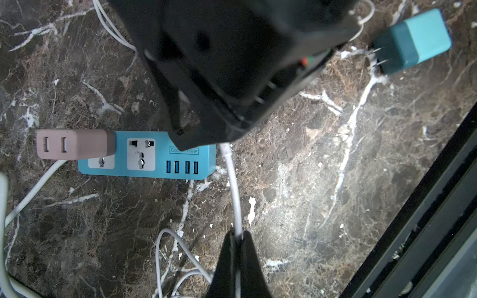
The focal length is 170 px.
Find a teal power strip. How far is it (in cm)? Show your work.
Location: (148, 156)
Endpoints: (145, 177), (148, 131)
Size in the image = √((148 - 145)² + (177 - 131)²) = 46 px
Real size ≈ 4.8 cm
Depth = focal length · real size / size in the image = 170 · 4.8 / 46 = 17.7 cm
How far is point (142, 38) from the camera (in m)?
0.061
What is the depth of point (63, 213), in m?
0.235
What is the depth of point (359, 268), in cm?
19.6
